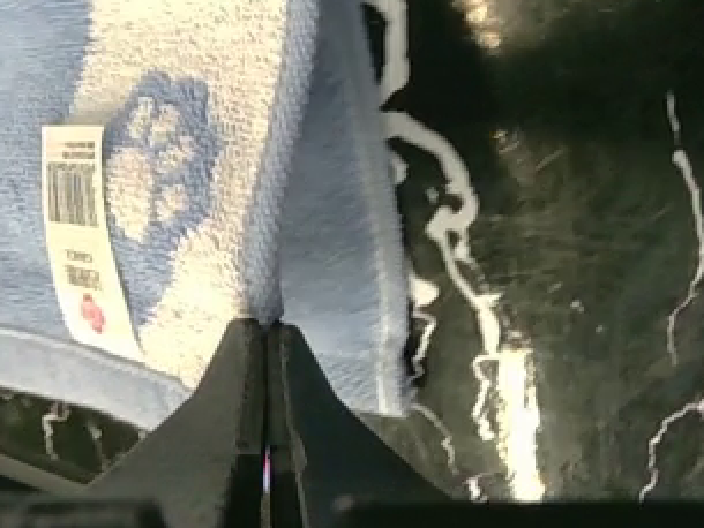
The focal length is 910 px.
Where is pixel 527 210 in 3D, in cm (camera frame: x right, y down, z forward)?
(3.2, -1.0, 17.2)

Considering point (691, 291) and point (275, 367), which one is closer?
point (275, 367)

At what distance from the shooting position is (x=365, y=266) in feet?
0.615

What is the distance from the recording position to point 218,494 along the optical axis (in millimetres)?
79

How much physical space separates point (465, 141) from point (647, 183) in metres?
0.033

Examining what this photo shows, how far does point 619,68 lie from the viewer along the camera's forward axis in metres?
0.148

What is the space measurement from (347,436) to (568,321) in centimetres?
9.5

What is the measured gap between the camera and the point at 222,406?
0.104m

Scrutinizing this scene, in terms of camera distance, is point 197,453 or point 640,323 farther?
point 640,323

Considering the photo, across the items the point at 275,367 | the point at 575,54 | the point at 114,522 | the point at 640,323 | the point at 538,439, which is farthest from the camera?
the point at 538,439

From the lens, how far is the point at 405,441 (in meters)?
0.224

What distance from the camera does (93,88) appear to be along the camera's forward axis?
185mm

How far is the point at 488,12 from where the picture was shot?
6.03 inches

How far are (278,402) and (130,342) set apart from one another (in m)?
0.111

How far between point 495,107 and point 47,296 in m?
0.122

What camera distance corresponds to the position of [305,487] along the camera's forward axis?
0.268 ft

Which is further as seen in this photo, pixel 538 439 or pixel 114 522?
pixel 538 439

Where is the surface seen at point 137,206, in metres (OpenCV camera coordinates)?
(-0.045, -0.012, 0.187)

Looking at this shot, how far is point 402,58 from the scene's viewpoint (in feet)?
0.543

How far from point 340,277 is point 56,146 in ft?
0.230

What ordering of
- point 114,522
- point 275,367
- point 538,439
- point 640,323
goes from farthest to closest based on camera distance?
point 538,439 → point 640,323 → point 275,367 → point 114,522

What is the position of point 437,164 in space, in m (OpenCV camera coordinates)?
(0.016, -0.019, 0.175)

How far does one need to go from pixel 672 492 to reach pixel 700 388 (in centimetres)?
2.9
